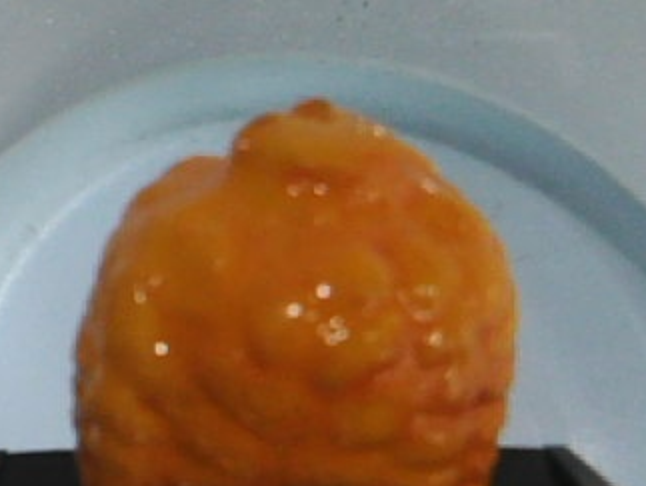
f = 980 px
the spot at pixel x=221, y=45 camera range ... 20 cm.
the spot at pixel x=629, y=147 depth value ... 19 cm.
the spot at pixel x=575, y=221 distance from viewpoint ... 19 cm.
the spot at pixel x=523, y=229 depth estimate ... 19 cm.
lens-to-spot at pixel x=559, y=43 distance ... 19 cm.
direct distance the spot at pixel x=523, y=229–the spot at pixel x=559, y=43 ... 4 cm.
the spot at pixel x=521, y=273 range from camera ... 19 cm.
